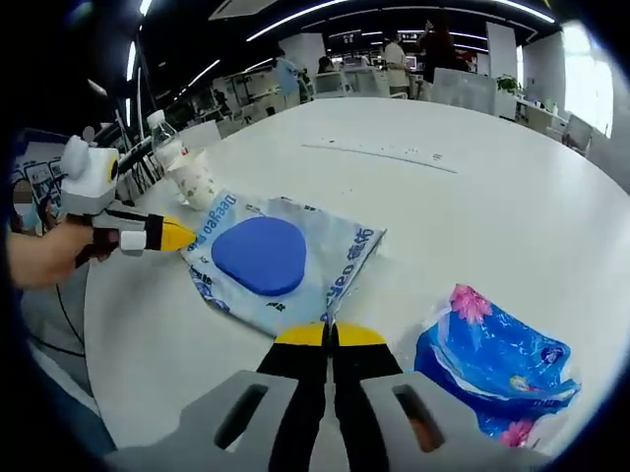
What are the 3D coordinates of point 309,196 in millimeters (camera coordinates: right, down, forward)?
(-19, -41, 252)

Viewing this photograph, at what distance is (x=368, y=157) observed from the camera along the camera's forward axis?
12.02 inches

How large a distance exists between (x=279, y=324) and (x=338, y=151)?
29.5 cm

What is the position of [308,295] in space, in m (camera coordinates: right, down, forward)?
(-0.012, 0.048, 0.145)

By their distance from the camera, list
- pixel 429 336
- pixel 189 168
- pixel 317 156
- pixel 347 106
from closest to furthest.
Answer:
pixel 429 336
pixel 189 168
pixel 317 156
pixel 347 106

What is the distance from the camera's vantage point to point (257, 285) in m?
0.15

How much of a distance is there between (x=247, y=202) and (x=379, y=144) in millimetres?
247

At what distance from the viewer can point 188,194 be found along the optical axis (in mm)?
257

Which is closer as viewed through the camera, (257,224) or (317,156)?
(257,224)

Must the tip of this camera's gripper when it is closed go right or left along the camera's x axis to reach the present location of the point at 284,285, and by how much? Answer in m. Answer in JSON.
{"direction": "left", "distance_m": 0.042}

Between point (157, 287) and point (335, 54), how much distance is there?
3.87m

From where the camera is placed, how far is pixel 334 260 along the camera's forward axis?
0.522 ft

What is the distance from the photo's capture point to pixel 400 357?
105 millimetres

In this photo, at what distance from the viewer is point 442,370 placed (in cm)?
7.4

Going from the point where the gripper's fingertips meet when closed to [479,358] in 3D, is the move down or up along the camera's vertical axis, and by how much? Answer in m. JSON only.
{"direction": "down", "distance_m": 0.017}

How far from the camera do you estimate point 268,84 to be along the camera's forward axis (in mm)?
4186

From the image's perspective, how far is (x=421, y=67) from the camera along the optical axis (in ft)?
7.01

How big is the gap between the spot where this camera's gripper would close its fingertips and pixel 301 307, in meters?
0.03

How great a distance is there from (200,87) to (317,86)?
3.70 metres

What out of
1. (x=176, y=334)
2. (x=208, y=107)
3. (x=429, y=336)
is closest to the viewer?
(x=429, y=336)

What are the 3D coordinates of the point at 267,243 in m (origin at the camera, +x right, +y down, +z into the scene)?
(-0.053, 0.013, 0.183)

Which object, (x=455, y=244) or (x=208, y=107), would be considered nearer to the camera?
(x=455, y=244)

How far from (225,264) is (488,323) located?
0.22m

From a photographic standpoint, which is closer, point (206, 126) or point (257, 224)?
point (257, 224)

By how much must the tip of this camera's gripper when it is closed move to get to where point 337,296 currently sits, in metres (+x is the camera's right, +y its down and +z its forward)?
(-0.003, -0.009, 0.009)

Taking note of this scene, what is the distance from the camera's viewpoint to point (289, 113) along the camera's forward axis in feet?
2.43

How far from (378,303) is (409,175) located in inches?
7.21
